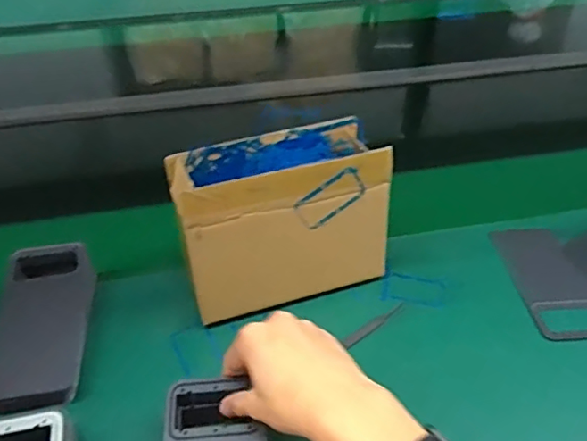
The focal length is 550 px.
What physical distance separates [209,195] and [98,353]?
0.606 feet

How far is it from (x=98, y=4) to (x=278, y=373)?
182.6cm

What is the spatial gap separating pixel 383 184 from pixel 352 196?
32mm

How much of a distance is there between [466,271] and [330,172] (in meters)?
0.205

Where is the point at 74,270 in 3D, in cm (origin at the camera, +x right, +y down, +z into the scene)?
(-21.3, 4.9, 53.2)

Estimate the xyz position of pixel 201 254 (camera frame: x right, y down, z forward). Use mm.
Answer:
(-80, 30, 475)

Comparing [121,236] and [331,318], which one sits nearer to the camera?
[331,318]

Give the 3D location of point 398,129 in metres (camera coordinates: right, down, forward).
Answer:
(0.309, -0.266, 1.608)

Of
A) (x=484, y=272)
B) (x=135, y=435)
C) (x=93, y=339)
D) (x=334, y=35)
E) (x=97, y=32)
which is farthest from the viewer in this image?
(x=334, y=35)

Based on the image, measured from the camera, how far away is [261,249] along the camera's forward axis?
0.496 metres

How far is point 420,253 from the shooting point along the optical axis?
600 mm

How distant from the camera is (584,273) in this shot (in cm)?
58.2

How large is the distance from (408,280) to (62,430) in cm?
34.7

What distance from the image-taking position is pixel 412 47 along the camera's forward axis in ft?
4.925

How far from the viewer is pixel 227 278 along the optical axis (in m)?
0.505

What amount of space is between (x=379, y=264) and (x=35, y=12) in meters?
1.554

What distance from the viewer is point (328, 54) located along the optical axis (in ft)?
9.196

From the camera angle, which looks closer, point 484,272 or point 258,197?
point 258,197

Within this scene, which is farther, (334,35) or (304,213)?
(334,35)

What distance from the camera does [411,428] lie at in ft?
1.040

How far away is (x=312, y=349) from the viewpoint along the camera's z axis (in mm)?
367

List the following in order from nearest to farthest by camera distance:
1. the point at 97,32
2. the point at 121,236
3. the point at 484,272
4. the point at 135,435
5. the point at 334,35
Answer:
the point at 135,435
the point at 484,272
the point at 121,236
the point at 97,32
the point at 334,35

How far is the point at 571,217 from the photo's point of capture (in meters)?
0.622
